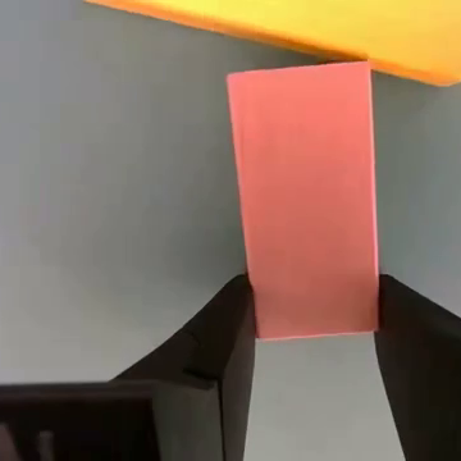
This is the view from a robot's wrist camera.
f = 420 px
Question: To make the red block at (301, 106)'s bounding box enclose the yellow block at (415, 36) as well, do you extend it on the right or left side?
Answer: Right

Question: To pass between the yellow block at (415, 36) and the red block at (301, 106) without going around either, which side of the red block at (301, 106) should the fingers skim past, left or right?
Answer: Right

